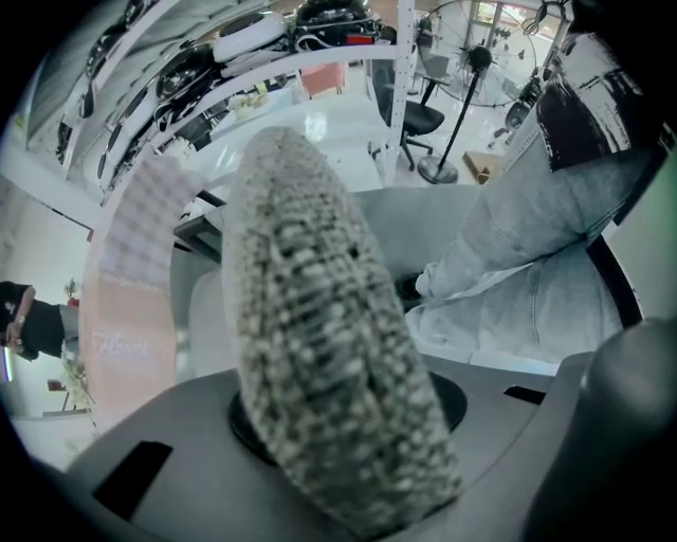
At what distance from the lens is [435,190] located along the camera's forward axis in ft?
2.941

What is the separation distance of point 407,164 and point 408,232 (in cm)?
98.8

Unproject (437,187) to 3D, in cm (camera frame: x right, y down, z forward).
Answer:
(62.0, -54.3, 89.9)

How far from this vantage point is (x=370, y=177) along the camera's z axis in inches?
44.42

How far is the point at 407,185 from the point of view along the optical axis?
1277mm

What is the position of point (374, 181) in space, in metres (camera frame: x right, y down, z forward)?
(0.245, -0.679, 1.123)

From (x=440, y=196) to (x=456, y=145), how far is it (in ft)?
4.399

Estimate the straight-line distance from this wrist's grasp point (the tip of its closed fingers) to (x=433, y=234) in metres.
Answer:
0.914

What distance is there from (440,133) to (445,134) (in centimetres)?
7.8

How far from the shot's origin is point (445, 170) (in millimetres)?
1241

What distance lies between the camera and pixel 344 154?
3.902 feet

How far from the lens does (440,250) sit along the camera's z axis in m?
0.805

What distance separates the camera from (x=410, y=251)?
81.8cm

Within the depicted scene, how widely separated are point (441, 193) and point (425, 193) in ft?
0.377

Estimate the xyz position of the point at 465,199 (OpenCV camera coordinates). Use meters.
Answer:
(0.813, -0.469, 0.859)

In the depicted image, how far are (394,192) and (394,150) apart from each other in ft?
0.872

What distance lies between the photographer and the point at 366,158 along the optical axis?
117.3 centimetres

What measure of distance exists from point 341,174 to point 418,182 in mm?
714

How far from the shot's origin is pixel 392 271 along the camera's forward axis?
0.808 meters
